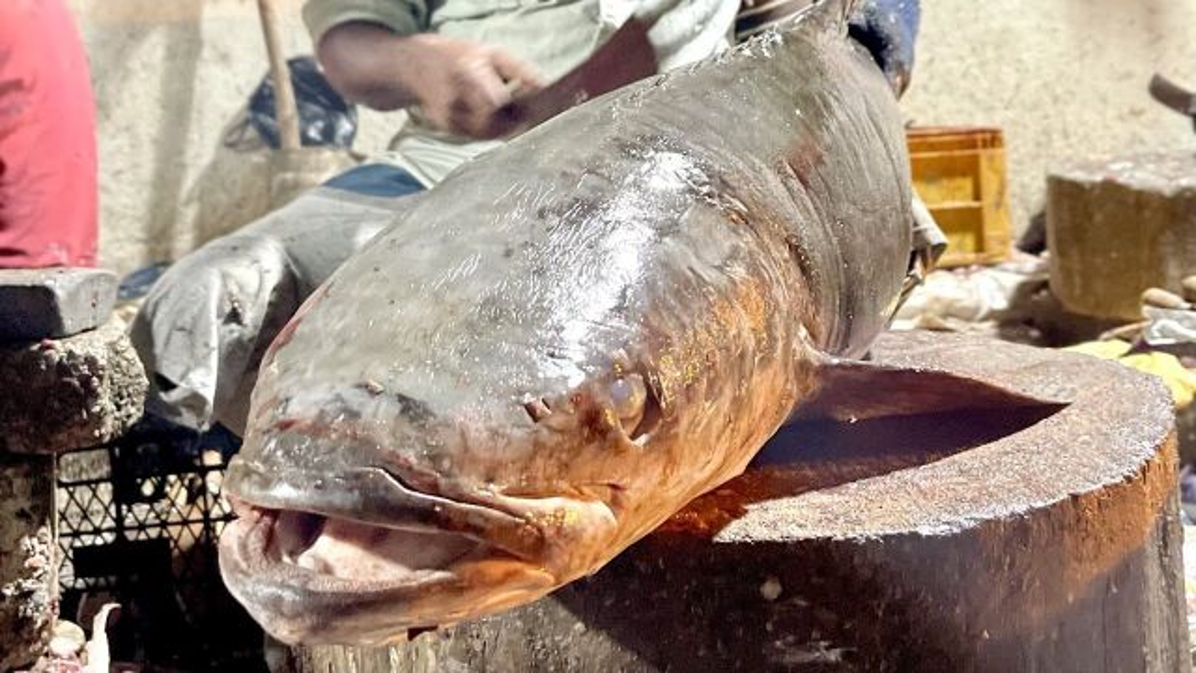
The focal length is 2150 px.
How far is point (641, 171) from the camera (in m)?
1.416
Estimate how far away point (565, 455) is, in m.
1.256
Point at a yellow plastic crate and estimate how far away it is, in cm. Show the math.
Position in the image: (963, 189)
Edge pixels: (942, 128), (989, 262)
Size in the image = sqrt((989 - 942)^2 + (262 - 128)^2) = 142 px
True size: about 27.0 cm
Distance from the camera = focal length * true size / size in the image = 2150 * 27.0 / 142 = 408.8 cm
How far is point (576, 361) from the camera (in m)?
1.277
